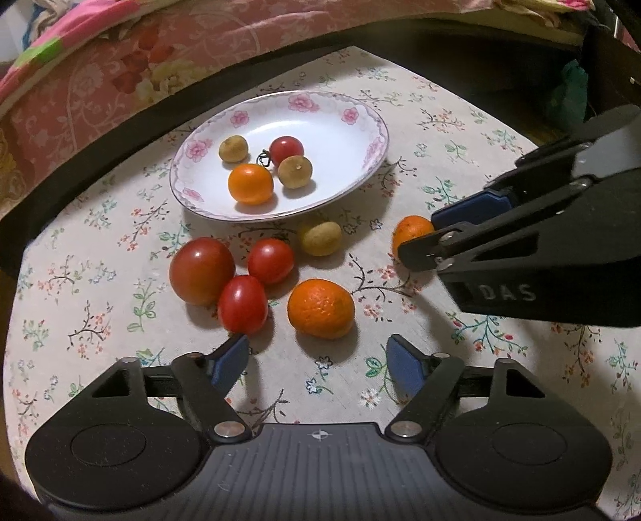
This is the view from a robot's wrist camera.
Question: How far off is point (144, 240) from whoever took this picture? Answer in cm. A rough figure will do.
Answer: 23 centimeters

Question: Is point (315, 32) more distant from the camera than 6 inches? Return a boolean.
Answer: true

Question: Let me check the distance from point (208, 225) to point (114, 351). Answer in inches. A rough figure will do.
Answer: 5 inches

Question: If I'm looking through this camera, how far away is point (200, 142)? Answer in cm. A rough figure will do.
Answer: 25 centimeters

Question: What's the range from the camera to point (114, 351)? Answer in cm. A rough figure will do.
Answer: 17 centimeters

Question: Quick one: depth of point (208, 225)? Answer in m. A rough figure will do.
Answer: 0.23 meters

